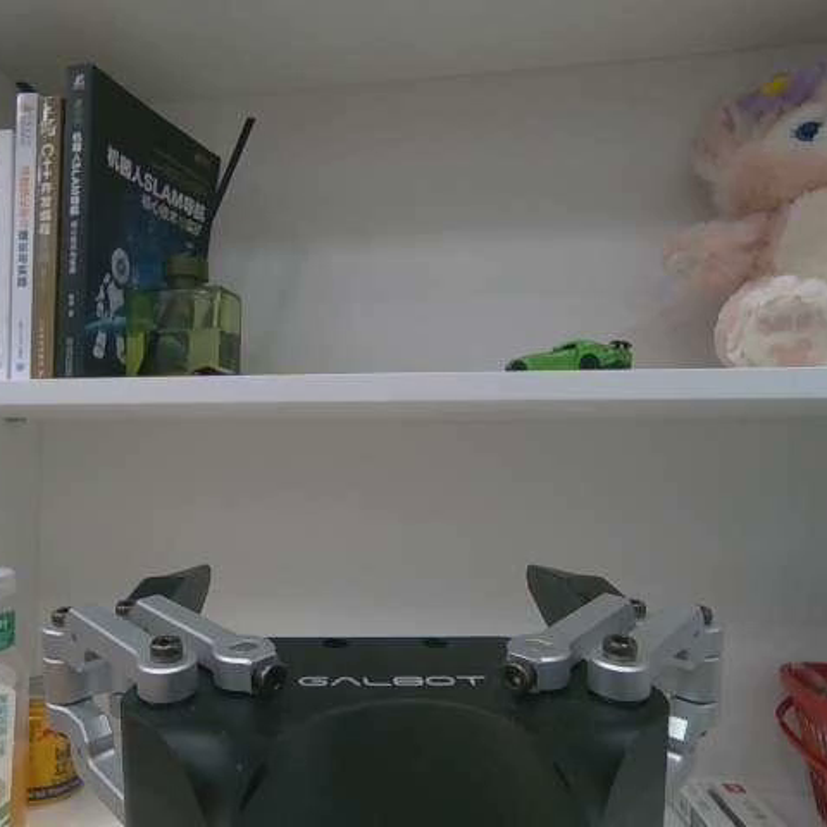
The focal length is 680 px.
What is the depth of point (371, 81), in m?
0.672
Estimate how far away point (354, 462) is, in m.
0.666
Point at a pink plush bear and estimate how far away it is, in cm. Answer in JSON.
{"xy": [789, 155], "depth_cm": 51.5}
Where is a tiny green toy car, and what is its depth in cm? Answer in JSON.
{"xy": [583, 354], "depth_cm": 43.0}
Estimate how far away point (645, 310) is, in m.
0.620
